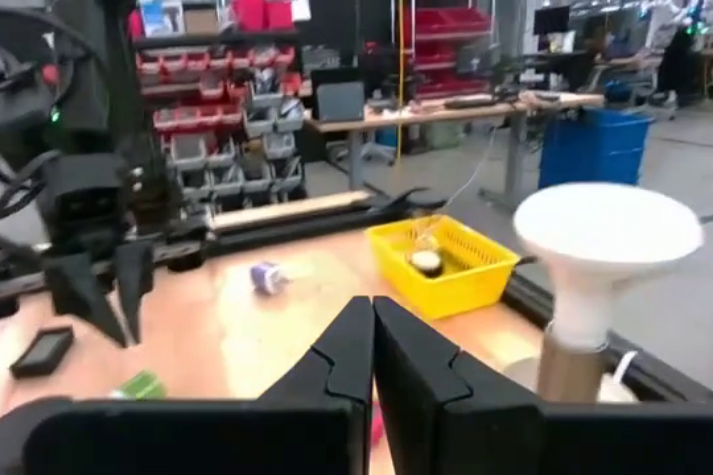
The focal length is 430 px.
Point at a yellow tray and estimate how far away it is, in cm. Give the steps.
Location: (453, 290)
Edges: (386, 277), (509, 250)
Span in the image = √((509 - 386)² + (277 - 250)²) = 126 px
Physical span ≈ 14.0 cm
Distance = focal length · physical span / span in the image = 430 · 14.0 / 126 = 47.8 cm
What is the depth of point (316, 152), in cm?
392.0
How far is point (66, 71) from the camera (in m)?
0.405
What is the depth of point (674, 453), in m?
0.035
